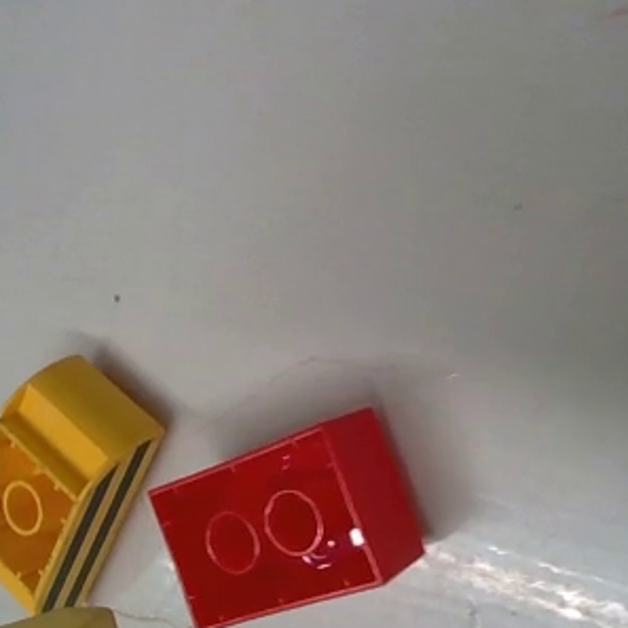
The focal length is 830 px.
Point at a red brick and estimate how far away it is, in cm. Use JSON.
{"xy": [286, 521], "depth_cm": 16.2}
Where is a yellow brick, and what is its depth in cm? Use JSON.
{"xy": [56, 478], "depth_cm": 18.6}
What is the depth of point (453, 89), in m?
0.159
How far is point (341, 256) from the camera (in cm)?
17.4
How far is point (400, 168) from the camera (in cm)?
16.6
